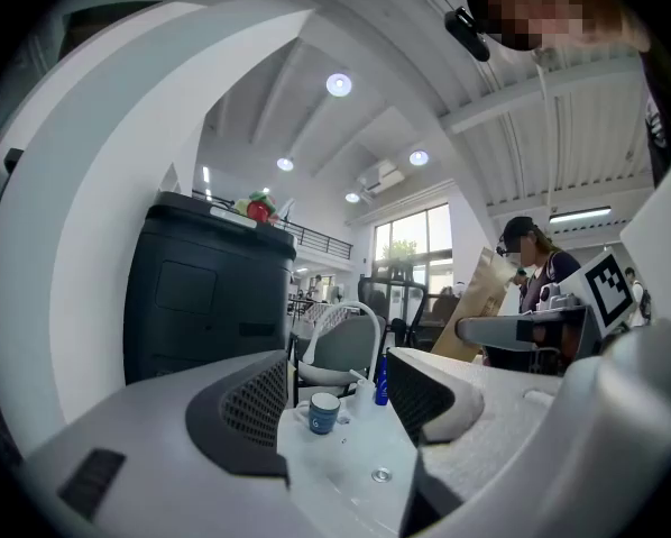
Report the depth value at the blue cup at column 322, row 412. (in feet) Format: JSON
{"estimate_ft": 1.1}

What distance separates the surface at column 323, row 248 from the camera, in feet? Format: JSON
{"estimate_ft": 22.8}

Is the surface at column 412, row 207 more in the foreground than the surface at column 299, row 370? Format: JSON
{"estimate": false}

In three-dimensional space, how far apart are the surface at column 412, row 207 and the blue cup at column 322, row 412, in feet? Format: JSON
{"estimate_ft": 21.0}

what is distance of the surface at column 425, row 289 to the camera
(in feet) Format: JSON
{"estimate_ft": 3.8}

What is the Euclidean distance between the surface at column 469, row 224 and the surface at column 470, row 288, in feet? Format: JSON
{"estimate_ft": 17.9}

